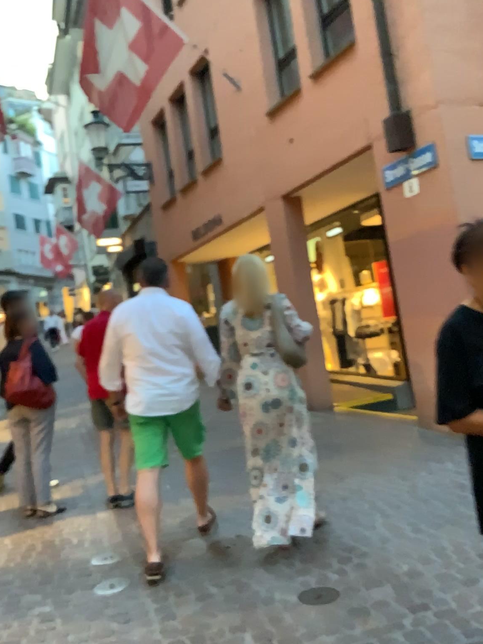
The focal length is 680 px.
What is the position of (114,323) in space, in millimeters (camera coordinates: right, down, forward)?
(-758, 9, 4052)

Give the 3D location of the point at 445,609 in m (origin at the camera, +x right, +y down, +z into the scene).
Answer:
(0.85, 1.20, 2.87)

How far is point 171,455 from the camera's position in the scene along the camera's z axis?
164 inches

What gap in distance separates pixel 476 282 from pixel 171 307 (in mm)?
2245

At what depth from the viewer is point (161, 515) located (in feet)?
15.4

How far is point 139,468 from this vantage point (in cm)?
395

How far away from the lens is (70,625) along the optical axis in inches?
128

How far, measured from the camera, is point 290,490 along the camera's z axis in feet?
12.3

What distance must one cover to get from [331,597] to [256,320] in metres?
1.53

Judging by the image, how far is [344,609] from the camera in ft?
9.90

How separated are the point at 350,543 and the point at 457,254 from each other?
222cm

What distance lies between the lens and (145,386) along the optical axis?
13.0 feet

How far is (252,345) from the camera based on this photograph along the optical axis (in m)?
3.92

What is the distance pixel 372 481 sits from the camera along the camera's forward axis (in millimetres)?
4823

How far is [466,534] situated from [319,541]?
2.63ft

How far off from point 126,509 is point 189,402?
1.50 metres

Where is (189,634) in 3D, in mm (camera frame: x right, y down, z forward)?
(-223, 1351, 2997)
